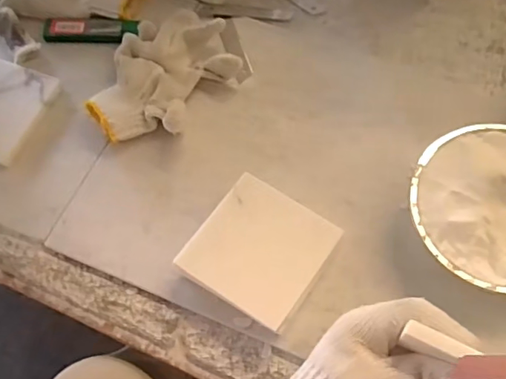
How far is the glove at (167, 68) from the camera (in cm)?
50.2
